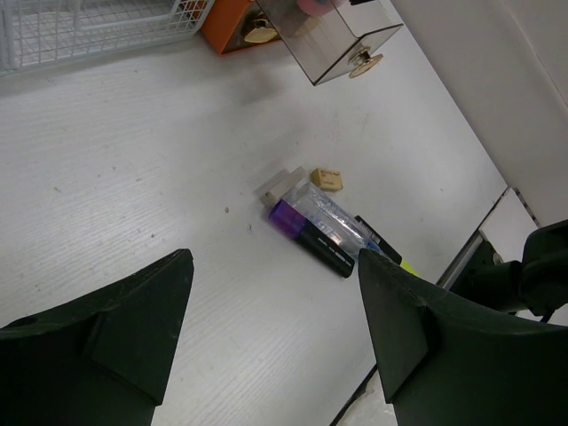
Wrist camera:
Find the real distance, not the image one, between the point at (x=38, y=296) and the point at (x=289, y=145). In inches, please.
10.6

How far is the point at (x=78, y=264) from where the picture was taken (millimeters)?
239

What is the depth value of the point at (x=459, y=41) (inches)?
25.1

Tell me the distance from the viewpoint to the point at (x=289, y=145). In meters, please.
0.389

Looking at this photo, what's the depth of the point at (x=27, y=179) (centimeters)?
23.9

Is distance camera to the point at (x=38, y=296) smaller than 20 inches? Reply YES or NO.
YES

